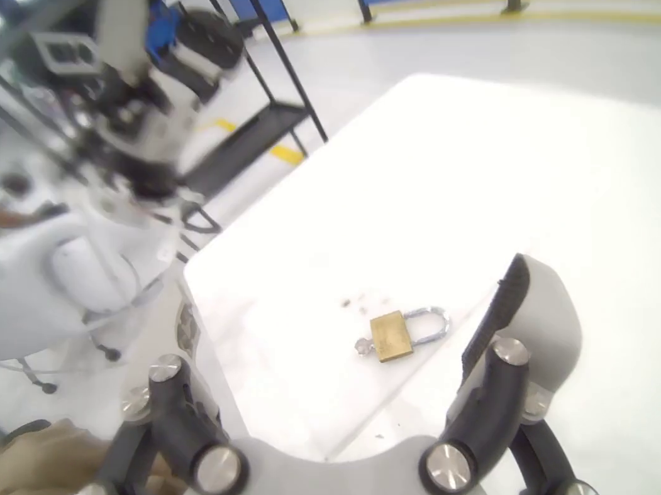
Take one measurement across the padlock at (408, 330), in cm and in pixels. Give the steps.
Actual size ≈ 10.1 cm
Edge pixels: (354, 347), (450, 318)
Size in the image = √((450 - 354)² + (347 - 318)²) = 100 px
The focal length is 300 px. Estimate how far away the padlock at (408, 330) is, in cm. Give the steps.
Distance from the camera = focal length × actual size / size in the image = 300 × 10.1 / 100 = 30.3 cm
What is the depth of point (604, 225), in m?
0.28
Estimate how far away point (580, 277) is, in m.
0.27
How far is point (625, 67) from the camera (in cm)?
118.5
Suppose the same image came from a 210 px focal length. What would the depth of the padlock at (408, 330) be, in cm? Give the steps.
Distance from the camera = focal length × actual size / size in the image = 210 × 10.1 / 100 = 21.2 cm
